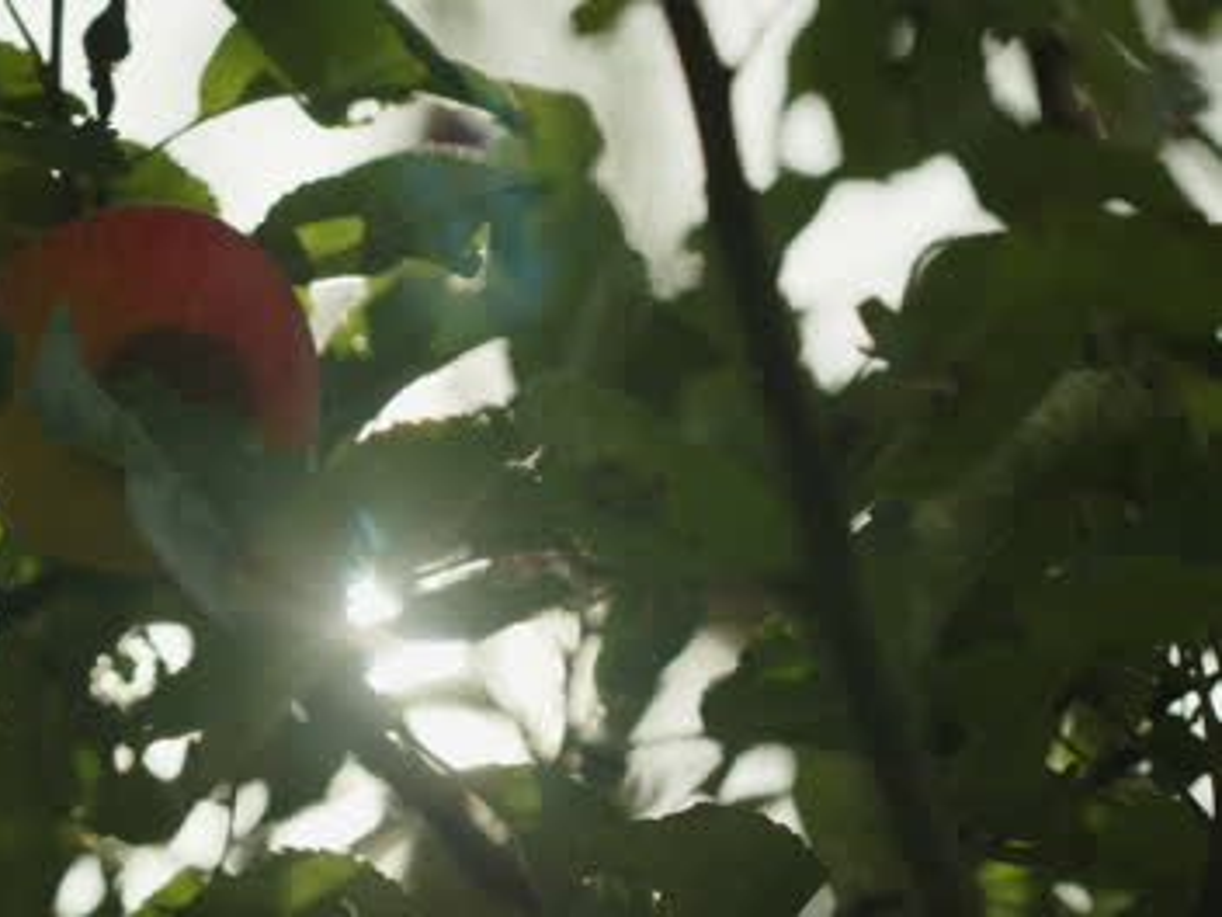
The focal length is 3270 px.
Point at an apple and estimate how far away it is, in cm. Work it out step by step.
Location: (151, 328)
Opposite edges: (1, 515), (248, 241)
Span in pixels = sqrt((248 - 1)^2 + (515 - 241)^2) = 369 px
True span: about 7.3 cm
Distance from the camera = focal length * true span / span in pixels = 3270 * 7.3 / 369 = 64.7 cm
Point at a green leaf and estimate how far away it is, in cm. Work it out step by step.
Location: (144, 477)
Opposite edges: (43, 338), (251, 620)
Span in pixels = sqrt((251 - 43)^2 + (620 - 338)^2) = 350 px
True span: about 5.8 cm
Distance from the camera = focal length * true span / span in pixels = 3270 * 5.8 / 350 = 54.2 cm
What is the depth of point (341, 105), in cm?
68.9
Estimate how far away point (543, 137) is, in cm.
66.0
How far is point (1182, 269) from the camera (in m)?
0.498
